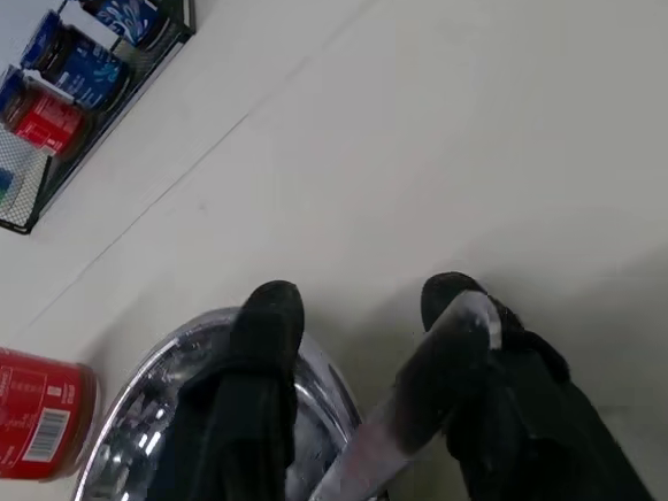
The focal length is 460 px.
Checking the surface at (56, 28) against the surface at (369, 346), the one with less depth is the surface at (369, 346).
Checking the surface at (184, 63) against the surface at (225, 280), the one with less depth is the surface at (225, 280).
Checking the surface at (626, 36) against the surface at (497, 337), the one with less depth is the surface at (497, 337).
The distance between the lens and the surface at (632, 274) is 0.102 meters.
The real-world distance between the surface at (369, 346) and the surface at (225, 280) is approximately 0.092 meters.
